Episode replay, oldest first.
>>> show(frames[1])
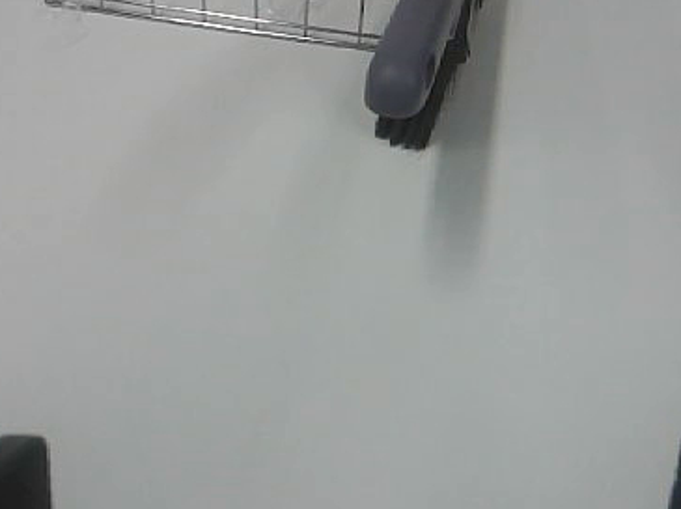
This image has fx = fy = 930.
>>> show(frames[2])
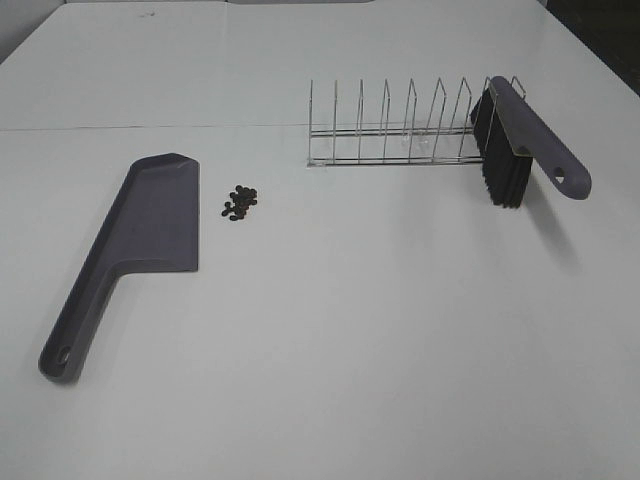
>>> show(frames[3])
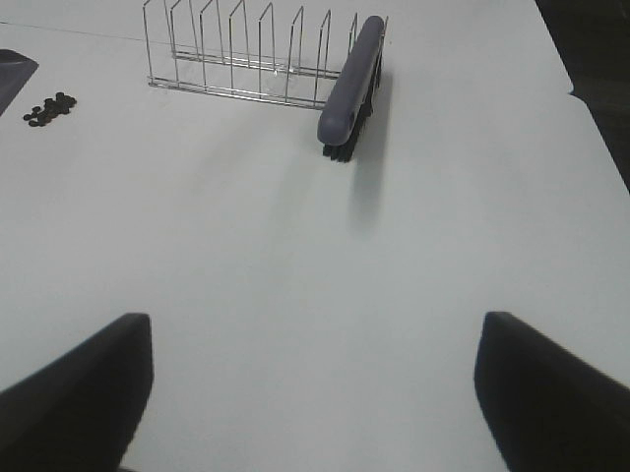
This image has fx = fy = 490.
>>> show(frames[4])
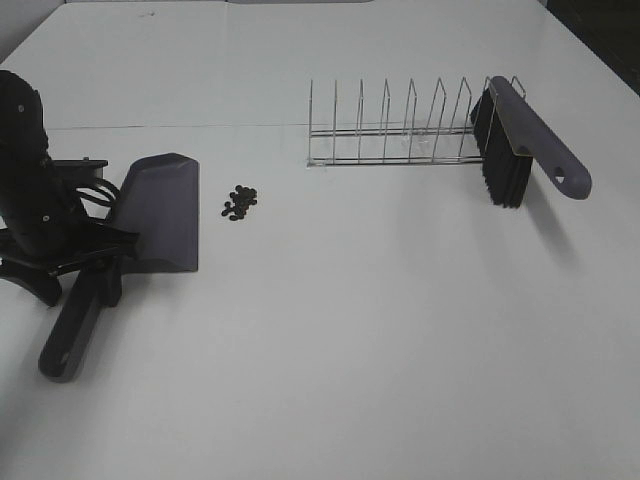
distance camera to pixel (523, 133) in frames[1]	581 millimeters
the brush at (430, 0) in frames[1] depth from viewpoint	457 millimeters
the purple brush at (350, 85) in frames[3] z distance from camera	454 millimeters
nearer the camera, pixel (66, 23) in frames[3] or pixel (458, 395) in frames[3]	pixel (458, 395) in frames[3]
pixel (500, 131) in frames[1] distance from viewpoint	582 millimeters
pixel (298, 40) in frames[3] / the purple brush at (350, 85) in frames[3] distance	347 millimeters
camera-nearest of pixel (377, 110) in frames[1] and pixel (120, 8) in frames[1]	pixel (377, 110) in frames[1]
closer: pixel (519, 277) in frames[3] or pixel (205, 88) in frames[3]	pixel (519, 277) in frames[3]
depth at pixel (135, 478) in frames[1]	401 millimeters
